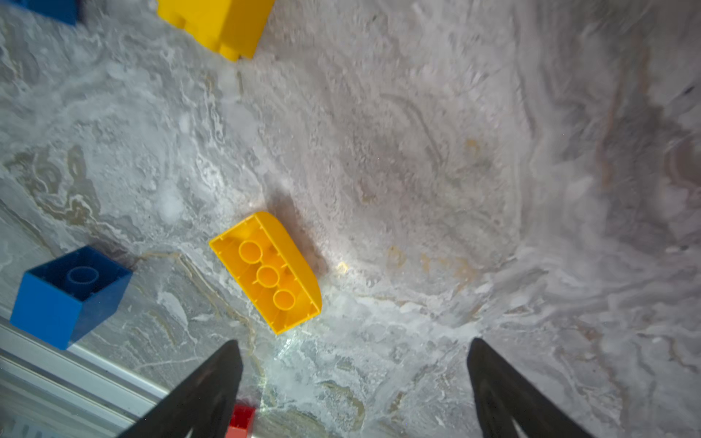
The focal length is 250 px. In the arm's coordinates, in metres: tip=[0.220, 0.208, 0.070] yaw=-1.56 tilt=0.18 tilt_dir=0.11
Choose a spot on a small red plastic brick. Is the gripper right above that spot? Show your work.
Small red plastic brick: pixel (242, 418)
Spot straight below the gripper: (354, 268)
Error right in the image ≈ -0.085 m
Error up in the image ≈ -0.118 m
Image right, in the arm's axes = (cos(yaw), sin(yaw)) = (cos(-1.56), sin(-1.56)) = (0.011, -1.000)
Image up, in the arm's axes = (-sin(yaw), cos(yaw)) = (1.000, 0.011)
Move = error right × image right + error up × image up = -0.085 × (0.011, -1.000) + (-0.118) × (1.000, 0.011) = (-0.119, 0.084) m
Target = tip + move = (0.220, 0.208) + (-0.119, 0.084) = (0.101, 0.292) m
Distance to move = √((-0.119)² + 0.084²) = 0.146 m
Lined up (within 0.02 m)? 0.146 ≥ 0.02, so no
